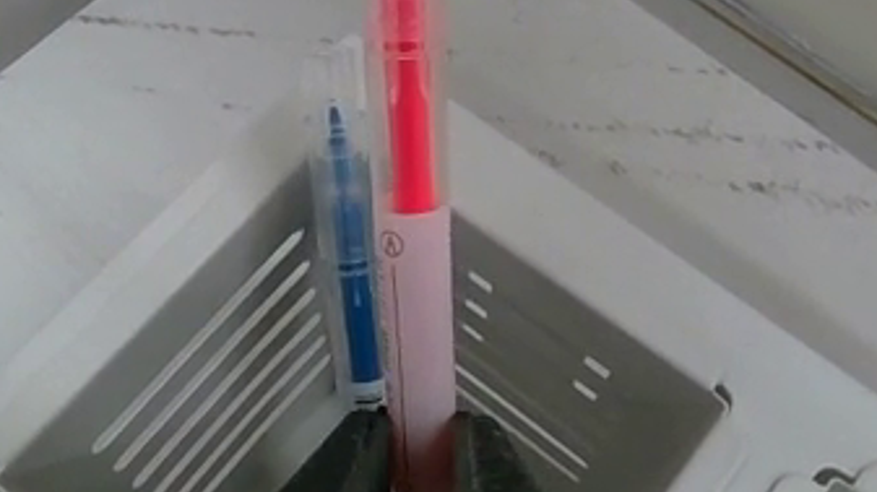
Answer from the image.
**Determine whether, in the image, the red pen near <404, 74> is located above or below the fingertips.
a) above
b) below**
a

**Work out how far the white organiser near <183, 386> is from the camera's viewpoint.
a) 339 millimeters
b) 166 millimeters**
b

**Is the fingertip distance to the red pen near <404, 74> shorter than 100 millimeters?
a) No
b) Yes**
b

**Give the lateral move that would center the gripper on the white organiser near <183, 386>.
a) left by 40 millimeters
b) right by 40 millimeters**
a

